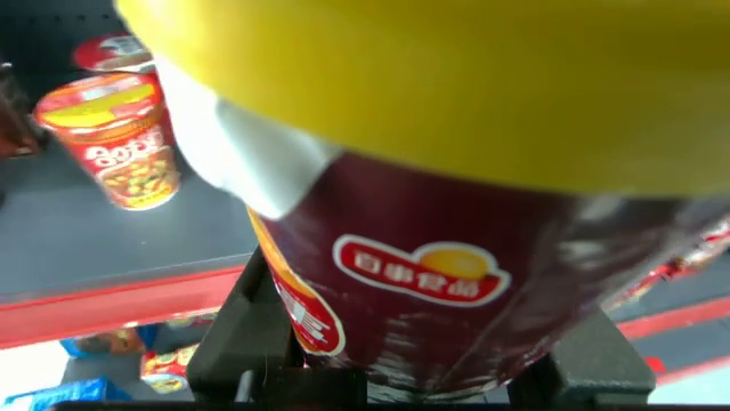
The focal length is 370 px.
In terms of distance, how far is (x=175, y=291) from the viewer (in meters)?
0.316

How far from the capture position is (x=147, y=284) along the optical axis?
0.310m

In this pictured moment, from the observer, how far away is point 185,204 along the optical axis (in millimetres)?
363

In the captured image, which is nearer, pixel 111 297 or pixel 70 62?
pixel 111 297

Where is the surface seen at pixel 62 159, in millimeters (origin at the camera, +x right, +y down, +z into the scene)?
(-330, -55, 397)

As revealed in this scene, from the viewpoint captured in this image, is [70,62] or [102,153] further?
[70,62]

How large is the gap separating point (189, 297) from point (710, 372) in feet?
4.836

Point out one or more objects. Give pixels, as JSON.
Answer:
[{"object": "maroon chip can", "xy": [457, 263]}]

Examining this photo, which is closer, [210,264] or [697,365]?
[210,264]

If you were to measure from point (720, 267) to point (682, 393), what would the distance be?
45.4 cm

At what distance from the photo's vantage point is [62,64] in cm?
44.3

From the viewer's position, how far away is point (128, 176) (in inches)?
12.83

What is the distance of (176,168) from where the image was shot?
36.7 centimetres

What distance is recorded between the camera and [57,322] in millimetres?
298

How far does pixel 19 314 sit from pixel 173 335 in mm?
400

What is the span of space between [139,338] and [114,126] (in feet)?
1.527

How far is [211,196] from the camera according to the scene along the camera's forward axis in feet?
1.223

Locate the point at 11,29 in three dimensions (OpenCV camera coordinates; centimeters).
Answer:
(-39.5, -20.1, 40.9)
